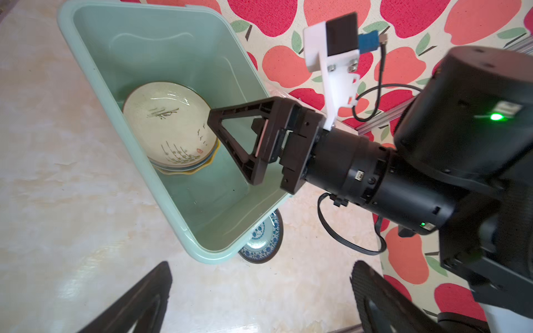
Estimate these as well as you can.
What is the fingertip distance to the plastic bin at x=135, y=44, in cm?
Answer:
39.7 cm.
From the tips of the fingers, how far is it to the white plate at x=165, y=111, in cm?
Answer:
39.7 cm.
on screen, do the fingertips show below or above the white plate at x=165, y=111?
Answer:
Below.
